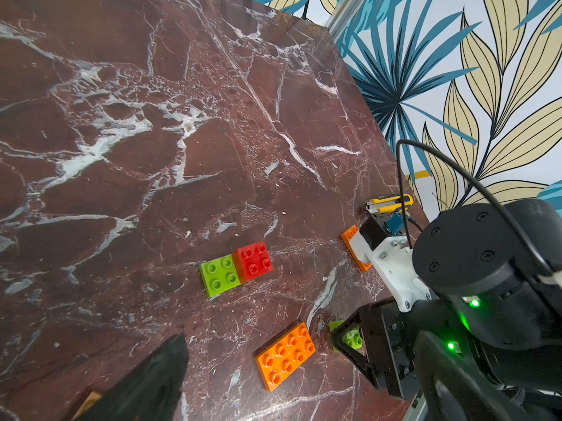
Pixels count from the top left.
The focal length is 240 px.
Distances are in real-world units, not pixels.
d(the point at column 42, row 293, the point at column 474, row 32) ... 71.5 centimeters
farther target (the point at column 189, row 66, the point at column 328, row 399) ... The point at column 189, row 66
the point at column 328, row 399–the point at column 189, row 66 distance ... 43.4 centimeters
